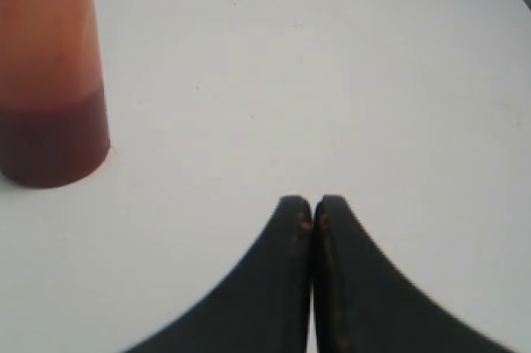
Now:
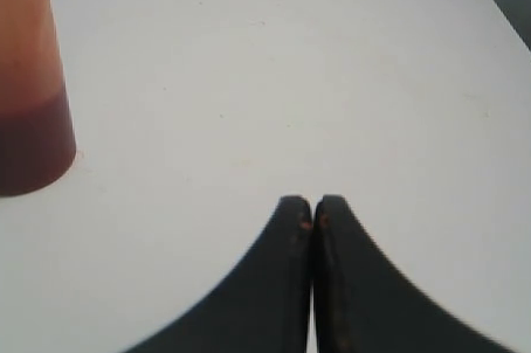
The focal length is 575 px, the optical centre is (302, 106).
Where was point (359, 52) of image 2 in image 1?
[391, 57]
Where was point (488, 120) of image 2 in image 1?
[521, 131]
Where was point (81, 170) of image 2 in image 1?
[113, 165]
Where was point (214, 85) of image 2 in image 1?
[246, 86]
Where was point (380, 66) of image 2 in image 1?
[412, 71]
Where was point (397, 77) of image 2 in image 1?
[429, 84]
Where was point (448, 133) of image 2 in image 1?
[480, 142]
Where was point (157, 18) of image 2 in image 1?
[192, 17]
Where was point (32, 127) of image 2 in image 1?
[71, 121]
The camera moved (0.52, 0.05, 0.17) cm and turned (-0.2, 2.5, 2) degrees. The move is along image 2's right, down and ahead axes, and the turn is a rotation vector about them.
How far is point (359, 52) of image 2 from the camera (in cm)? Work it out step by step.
Match in image 1: (391, 57)
Lens distortion: small
Without the rotation = (391, 57) rotated by (0.2, -2.5, -2) degrees = (364, 53)
Shift in x = 364 − 359 = 5 px, too small to triangulate
Depth ≈ 56.4 cm
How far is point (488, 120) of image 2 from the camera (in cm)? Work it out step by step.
Match in image 1: (521, 131)
Lens distortion: small
Without the rotation = (521, 131) rotated by (0.2, -2.5, -2) degrees = (493, 122)
Shift in x = 493 − 488 = 5 px, too small to triangulate
Depth ≈ 48.1 cm
